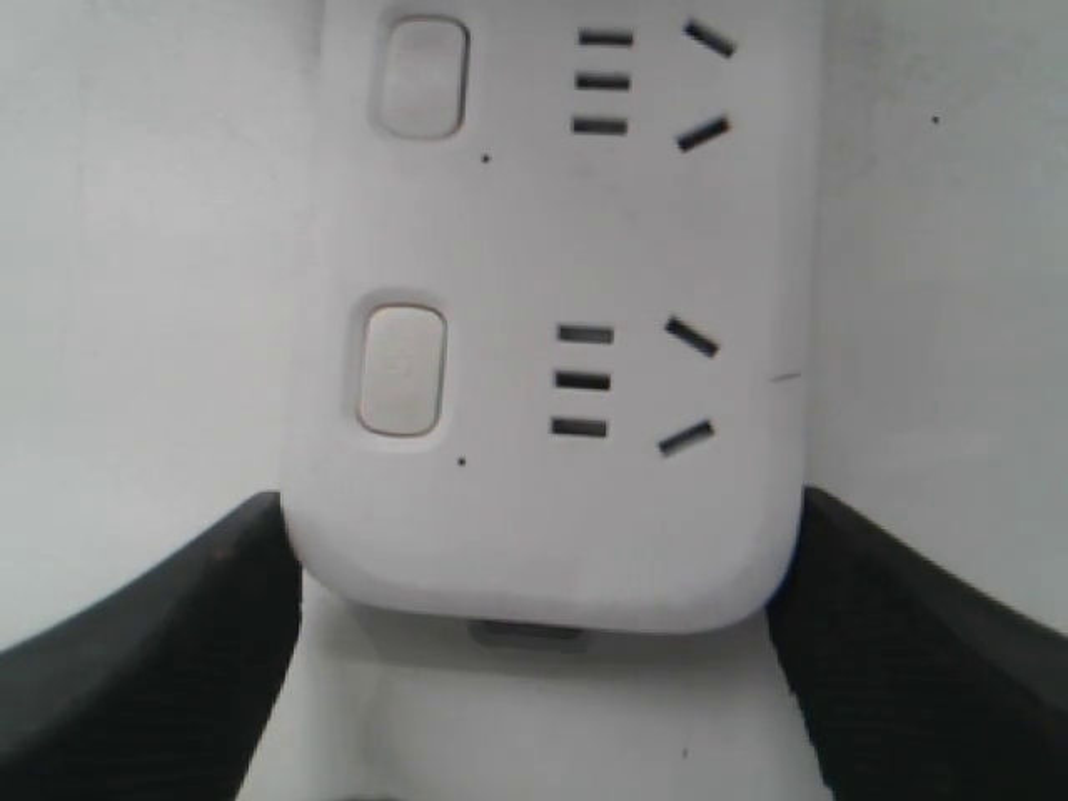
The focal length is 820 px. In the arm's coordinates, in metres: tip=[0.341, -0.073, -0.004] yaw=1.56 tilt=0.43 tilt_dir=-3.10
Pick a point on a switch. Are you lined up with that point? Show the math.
Switch: pixel (406, 334)
Where the gripper would land: (542, 582)
Offset right in the image ≈ -0.018 m
Offset up in the image ≈ 0.035 m
Image right, in the arm's axes = (cos(yaw), sin(yaw)) = (cos(1.56), sin(1.56)) = (0.011, 1.000)
Image up, in the arm's axes = (-sin(yaw), cos(yaw)) = (-1.000, 0.011)
Move = offset right × image right + offset up × image up = -0.018 × (0.011, 1.000) + 0.035 × (-1.000, 0.011) = (-0.035, -0.018) m
Goal = tip + move = (0.341, -0.073) + (-0.035, -0.018) = (0.306, -0.091) m
Length of the move = √((-0.035)² + (-0.018)²) = 0.039 m
Lined up (within 0.02 m)? 0.039 ≥ 0.02, so no
